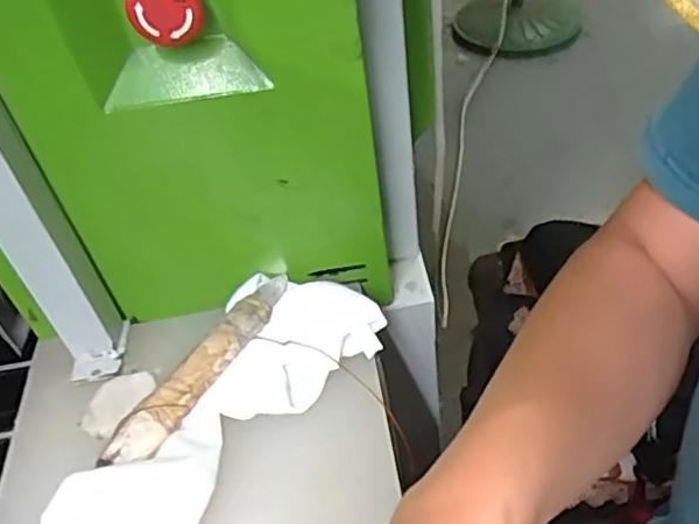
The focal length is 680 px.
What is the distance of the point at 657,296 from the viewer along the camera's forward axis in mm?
355

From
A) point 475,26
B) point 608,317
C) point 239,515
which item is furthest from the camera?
point 475,26

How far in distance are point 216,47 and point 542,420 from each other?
0.26 m

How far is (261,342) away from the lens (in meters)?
0.45

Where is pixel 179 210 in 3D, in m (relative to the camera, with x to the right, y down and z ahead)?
(-0.124, -0.038, 0.506)

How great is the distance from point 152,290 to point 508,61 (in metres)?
1.81

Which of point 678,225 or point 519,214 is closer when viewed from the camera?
point 678,225

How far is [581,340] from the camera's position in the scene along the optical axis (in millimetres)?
323

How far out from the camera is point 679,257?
0.36 meters

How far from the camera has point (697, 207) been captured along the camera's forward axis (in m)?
0.34

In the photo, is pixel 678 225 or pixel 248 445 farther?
pixel 248 445

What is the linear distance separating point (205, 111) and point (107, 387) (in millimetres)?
194

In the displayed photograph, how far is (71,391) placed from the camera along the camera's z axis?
461 mm

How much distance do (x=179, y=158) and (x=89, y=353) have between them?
148mm

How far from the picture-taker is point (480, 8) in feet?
6.63

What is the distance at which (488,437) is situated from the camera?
0.914ft

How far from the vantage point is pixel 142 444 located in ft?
1.35

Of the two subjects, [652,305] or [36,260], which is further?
[36,260]

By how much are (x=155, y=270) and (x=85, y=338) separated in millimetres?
84

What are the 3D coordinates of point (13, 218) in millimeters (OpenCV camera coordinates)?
(-193, -25, 404)

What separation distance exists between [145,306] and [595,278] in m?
0.35

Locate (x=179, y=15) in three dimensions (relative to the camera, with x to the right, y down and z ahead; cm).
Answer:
(-8.6, -12.6, 35.3)

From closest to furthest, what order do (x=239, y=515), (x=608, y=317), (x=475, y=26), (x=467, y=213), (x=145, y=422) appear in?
(x=608, y=317), (x=239, y=515), (x=145, y=422), (x=467, y=213), (x=475, y=26)
